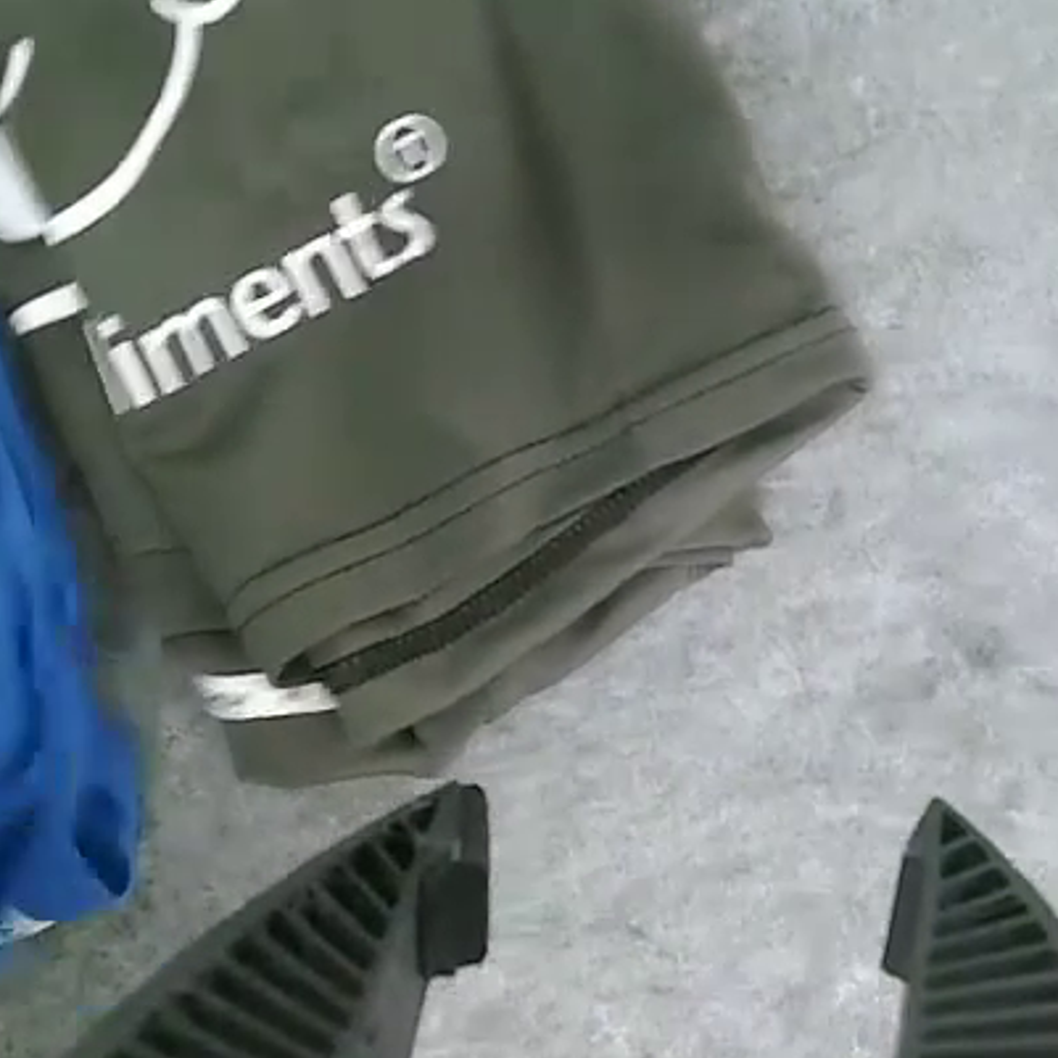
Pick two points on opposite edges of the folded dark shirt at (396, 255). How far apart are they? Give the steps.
Actual size ≈ 15.7 cm
Opposite edges: (55, 434), (721, 86)
Apparent size = √((721 - 55)² + (434 - 86)²) = 751 px
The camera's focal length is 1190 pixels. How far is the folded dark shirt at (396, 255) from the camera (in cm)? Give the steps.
Depth = focal length × actual size / apparent size = 1190 × 15.7 / 751 = 24.9 cm
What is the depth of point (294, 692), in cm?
24.3
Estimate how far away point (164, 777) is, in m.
0.26
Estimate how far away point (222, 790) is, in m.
0.26
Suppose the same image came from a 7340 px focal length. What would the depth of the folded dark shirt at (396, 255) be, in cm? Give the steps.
Depth = focal length × actual size / apparent size = 7340 × 15.7 / 751 = 153.4 cm
